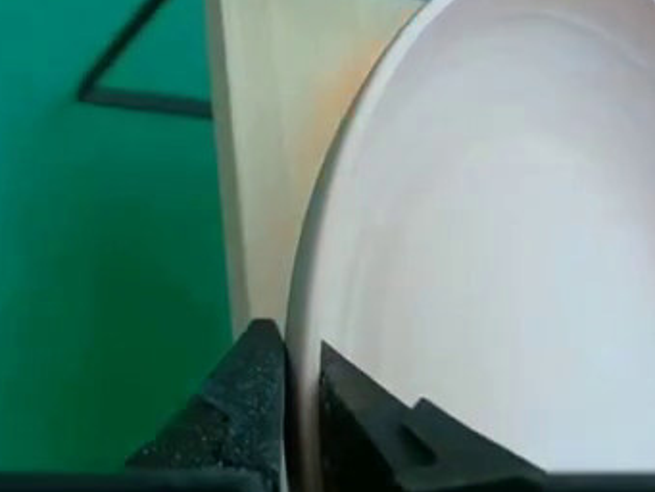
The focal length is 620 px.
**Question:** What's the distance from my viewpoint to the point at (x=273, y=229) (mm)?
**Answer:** Depth: 213 mm.

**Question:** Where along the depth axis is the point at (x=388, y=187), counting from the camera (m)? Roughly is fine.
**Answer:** Looks like 0.14 m.

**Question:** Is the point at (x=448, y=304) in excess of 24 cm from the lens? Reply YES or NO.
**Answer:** NO

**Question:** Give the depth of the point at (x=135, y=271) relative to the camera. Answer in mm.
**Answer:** 334 mm or so.

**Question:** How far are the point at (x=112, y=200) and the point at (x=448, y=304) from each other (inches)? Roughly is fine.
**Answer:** Roughly 9 in in a straight line.

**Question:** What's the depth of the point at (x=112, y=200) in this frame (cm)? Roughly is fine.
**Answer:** Roughly 33 cm from the viewpoint.

